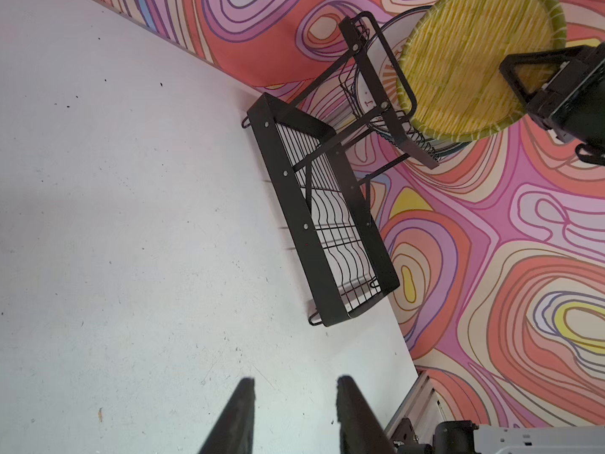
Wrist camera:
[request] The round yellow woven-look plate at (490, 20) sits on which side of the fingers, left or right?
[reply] Right
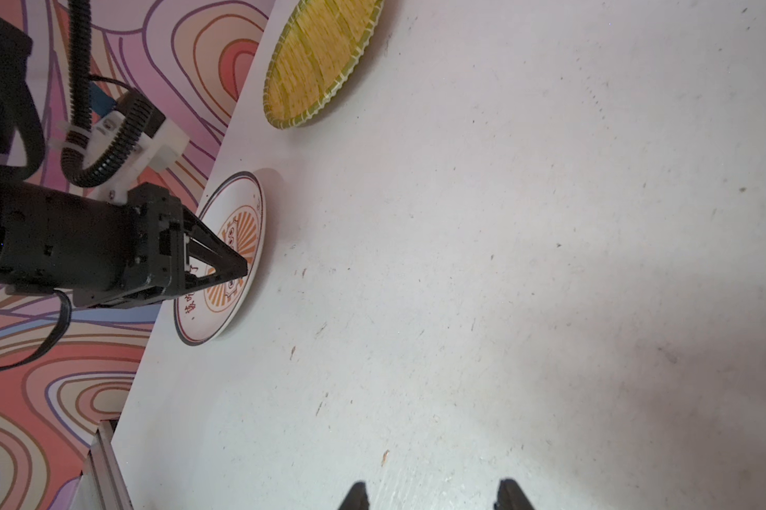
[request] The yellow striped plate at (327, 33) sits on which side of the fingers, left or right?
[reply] Left
